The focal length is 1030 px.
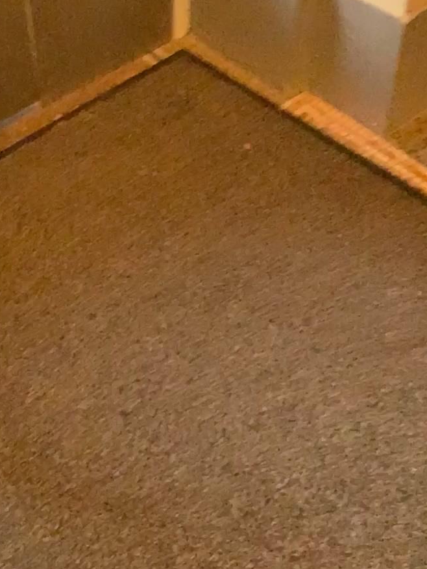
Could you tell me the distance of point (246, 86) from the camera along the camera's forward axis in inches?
88.6

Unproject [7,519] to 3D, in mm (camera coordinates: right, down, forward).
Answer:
(-301, 342, 1531)

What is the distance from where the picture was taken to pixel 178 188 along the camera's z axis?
6.63 feet

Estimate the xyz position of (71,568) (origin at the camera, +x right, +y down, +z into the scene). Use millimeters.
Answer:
(-201, 398, 1485)

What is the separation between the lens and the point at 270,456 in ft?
5.31

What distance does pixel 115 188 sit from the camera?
2014 millimetres

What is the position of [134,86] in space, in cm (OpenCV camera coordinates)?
(-17, -43, 224)

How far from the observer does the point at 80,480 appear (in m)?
1.58

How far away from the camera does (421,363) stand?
1748 mm

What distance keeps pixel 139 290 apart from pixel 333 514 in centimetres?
53

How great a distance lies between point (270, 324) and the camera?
1.79m

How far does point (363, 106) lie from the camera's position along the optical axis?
6.90 feet

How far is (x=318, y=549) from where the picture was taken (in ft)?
4.97
